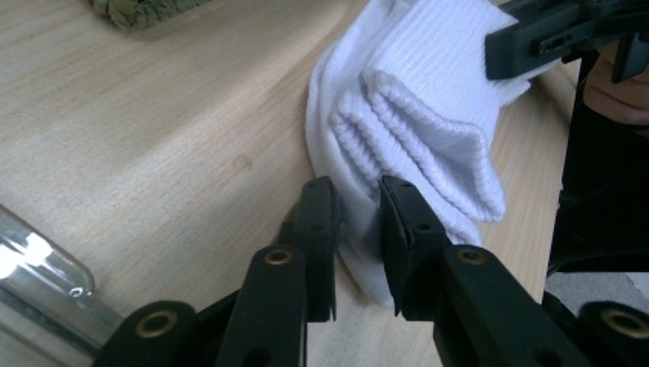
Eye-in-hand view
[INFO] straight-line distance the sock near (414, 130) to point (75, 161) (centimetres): 8.9
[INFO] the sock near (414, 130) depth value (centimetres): 9.8
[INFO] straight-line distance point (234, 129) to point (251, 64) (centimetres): 2.6
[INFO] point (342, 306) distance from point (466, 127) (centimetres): 6.7
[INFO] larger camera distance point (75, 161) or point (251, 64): point (251, 64)
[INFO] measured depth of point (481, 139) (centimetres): 9.9
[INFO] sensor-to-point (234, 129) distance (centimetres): 10.4
